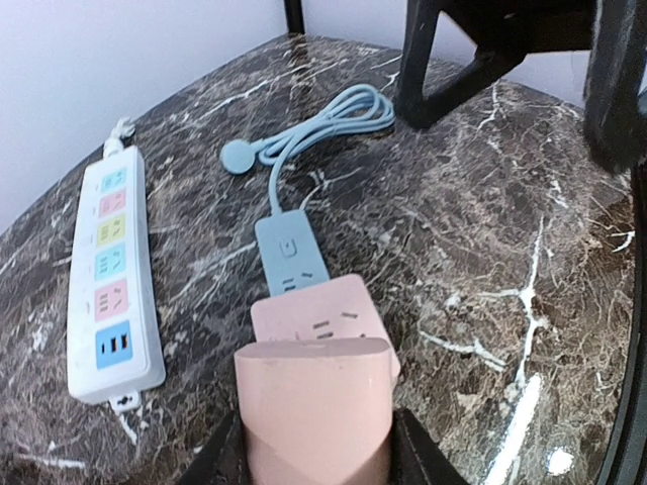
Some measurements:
1. Check whether the distance from the camera to pixel (433, 413) is below 10 centimetres. Answer in JSON.
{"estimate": false}
2. What's the depth to pixel (104, 328) in centimetres? Answer in JSON.
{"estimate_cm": 23.1}
3. What is the range offset of pixel (101, 63) behind pixel (502, 355) in centimetres? Answer in JSON.
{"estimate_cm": 20.6}
4. what depth is pixel (161, 252) at
(in centimetres) Answer in JSON.
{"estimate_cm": 31.3}
5. Please report the distance between the lens and pixel (104, 285). (in centimetres) Answer in JSON.
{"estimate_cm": 25.6}
6. How far off is pixel (589, 364) from whoever took this picture in centimetres? Answer in JSON.
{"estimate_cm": 20.1}
